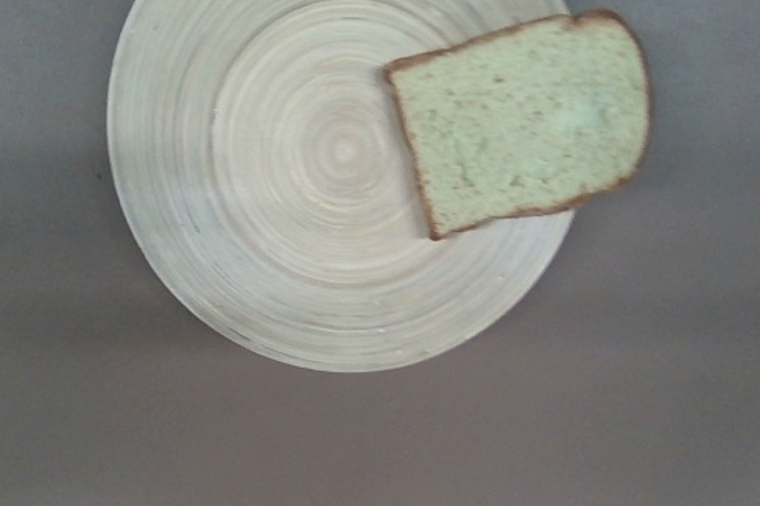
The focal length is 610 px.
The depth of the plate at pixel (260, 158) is 409 millimeters.
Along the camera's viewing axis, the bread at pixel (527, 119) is 358 millimeters out.
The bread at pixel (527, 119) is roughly 140 millimeters across.
